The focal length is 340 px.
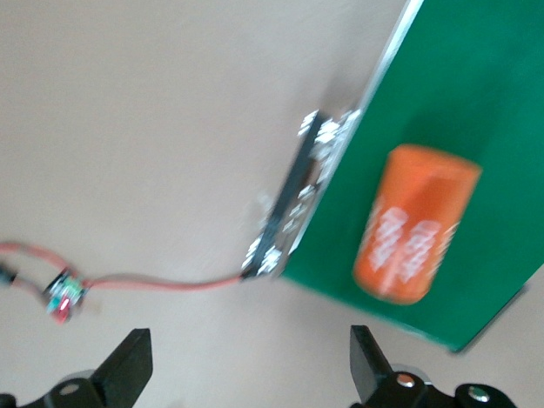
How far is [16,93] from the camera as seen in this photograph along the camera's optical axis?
0.30 meters

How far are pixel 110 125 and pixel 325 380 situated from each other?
1.146 feet

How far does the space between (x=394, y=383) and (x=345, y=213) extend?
129mm

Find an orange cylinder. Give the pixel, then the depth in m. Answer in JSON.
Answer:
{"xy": [417, 226], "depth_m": 0.186}

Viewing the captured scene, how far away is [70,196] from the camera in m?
0.34

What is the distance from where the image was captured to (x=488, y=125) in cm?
18.5

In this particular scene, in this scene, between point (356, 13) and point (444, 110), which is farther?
point (356, 13)

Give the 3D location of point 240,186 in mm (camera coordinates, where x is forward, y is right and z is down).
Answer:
(302, -28, -15)

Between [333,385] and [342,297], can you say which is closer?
[342,297]

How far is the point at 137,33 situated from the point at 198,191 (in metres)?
0.14

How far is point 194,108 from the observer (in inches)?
11.06

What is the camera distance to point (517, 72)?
173 mm

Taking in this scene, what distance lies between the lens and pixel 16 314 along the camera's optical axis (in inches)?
16.65

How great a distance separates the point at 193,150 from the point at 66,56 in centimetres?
12.9

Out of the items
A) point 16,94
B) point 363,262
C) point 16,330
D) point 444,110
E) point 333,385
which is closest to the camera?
point 444,110

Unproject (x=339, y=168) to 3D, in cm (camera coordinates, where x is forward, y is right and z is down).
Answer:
(21.0, 4.2, -2.2)

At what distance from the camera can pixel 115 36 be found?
0.27 m

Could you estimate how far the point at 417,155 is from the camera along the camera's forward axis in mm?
187
